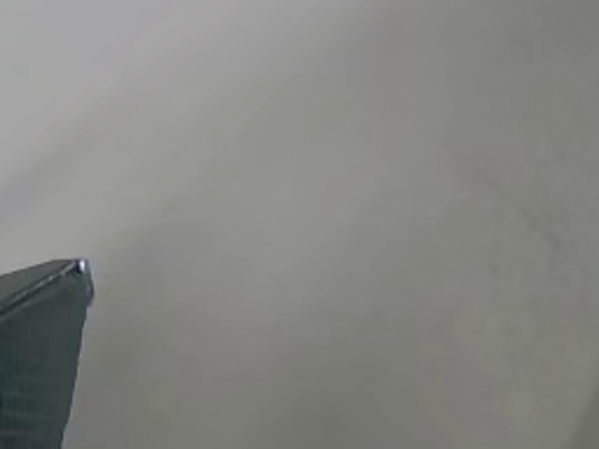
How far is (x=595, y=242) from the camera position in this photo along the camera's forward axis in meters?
0.127

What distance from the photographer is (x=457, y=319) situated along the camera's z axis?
0.123 m

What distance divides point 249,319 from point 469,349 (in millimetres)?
31

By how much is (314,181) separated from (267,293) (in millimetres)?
21

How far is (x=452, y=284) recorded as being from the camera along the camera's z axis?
0.127 metres

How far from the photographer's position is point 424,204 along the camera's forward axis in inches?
5.41

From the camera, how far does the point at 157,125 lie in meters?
0.152

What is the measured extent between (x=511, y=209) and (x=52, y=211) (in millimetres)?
70

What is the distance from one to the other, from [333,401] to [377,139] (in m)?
0.047

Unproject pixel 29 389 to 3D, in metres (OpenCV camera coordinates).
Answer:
(-0.024, 0.015, 0.083)

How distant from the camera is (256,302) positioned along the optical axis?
0.130 meters

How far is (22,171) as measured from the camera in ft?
0.490

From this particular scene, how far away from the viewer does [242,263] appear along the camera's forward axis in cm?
13.5

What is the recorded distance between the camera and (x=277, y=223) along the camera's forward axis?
138mm

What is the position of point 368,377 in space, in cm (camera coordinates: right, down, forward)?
(0.9, 2.0, 11.9)

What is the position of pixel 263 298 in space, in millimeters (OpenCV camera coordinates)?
(-5, 10, 130)

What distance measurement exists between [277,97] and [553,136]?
4.5cm
